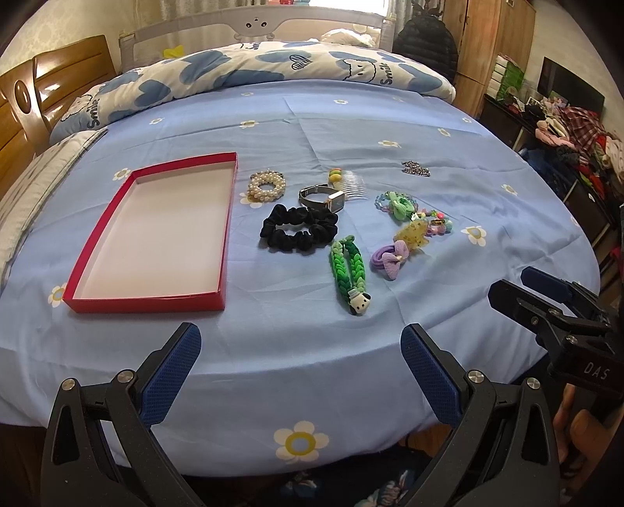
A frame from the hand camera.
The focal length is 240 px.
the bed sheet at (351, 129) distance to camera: 51.1 centimetres
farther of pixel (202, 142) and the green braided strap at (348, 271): Pixel (202, 142)
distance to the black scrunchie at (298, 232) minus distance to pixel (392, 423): 10.4 centimetres
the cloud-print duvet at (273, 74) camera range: 73.9 centimetres
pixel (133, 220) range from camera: 30.2 centimetres
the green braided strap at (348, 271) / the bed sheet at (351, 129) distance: 42.1 centimetres
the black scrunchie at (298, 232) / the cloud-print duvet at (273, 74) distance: 83.6 centimetres
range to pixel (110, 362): 16.4 centimetres
